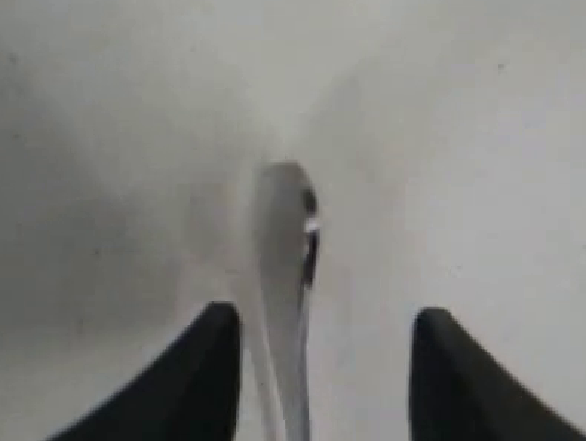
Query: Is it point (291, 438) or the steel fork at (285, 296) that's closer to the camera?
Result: The steel fork at (285, 296), I think.
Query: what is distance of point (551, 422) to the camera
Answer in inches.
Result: Roughly 3.3 inches.
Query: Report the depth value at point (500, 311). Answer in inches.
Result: 7.9 inches.
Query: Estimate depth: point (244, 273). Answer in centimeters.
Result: Looks like 14.6 centimeters.
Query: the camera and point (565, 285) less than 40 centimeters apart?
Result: Yes.
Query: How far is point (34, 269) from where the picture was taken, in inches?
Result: That's 4.8 inches.
